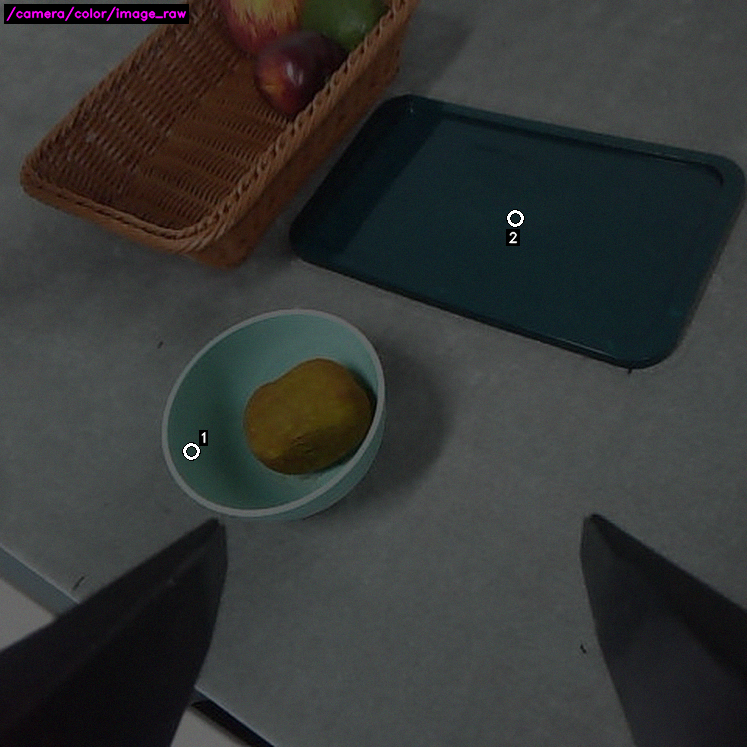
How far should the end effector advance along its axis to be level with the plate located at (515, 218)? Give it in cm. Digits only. 35.6
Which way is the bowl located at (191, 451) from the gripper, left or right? left
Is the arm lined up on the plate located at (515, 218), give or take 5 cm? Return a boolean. False
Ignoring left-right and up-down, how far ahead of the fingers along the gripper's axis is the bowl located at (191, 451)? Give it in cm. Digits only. 23.0
